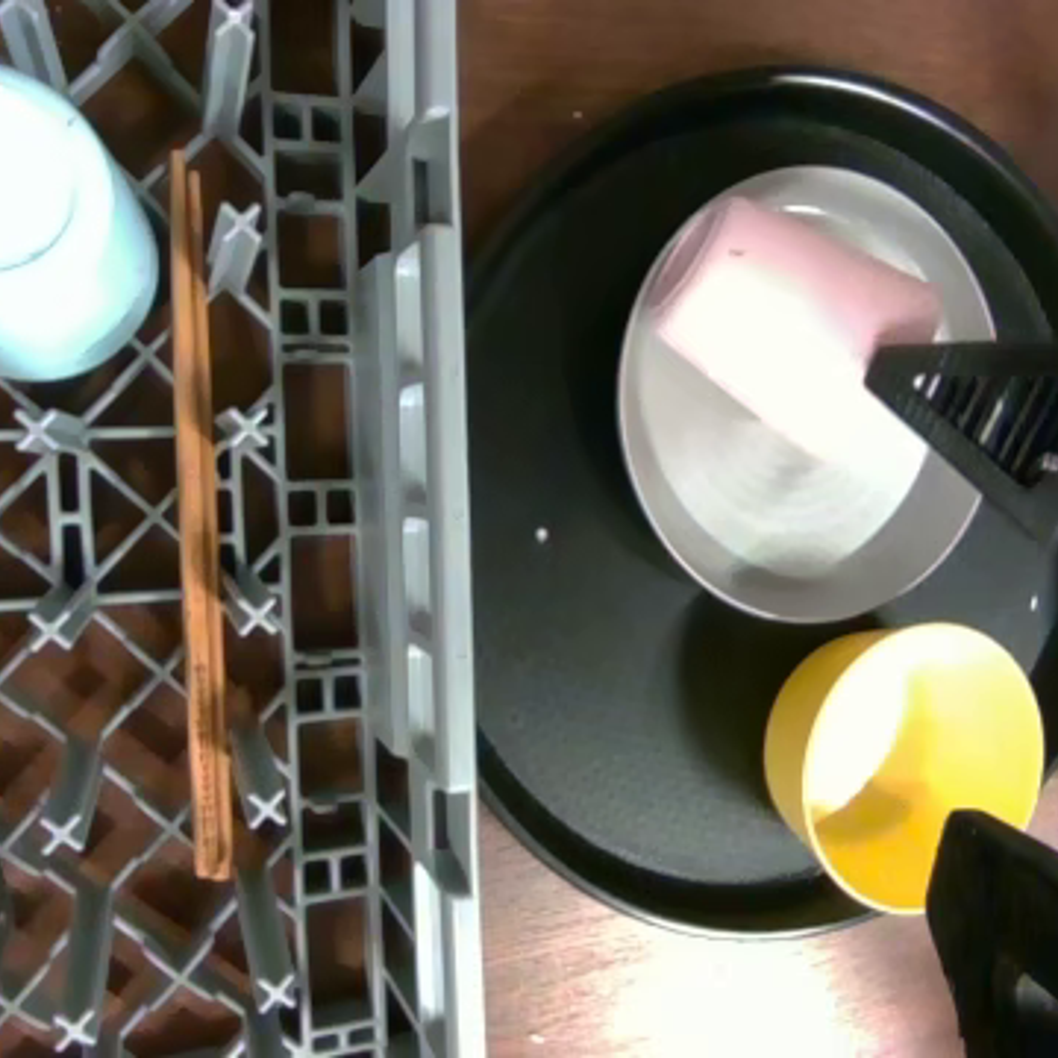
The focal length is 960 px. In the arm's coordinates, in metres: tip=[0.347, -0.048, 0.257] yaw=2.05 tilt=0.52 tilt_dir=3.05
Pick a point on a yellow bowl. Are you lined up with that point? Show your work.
Yellow bowl: at (906, 718)
Spot straight below the gripper: (259, 603)
Error right in the image ≈ 0.290 m
Error up in the image ≈ -0.060 m
Image right, in the arm's axes = (cos(yaw), sin(yaw)) = (cos(2.05), sin(2.05)) = (-0.461, 0.887)
Image up, in the arm's axes = (-sin(yaw), cos(yaw)) = (-0.887, -0.461)
Move = error right × image right + error up × image up = 0.290 × (-0.461, 0.887) + (-0.060) × (-0.887, -0.461) = (-0.080, 0.285) m
Goal = tip + move = (0.347, -0.048) + (-0.080, 0.285) = (0.267, 0.237) m
Distance to move = √((-0.080)² + 0.285²) = 0.296 m
Lined up (within 0.02 m)? 0.296 ≥ 0.02, so no
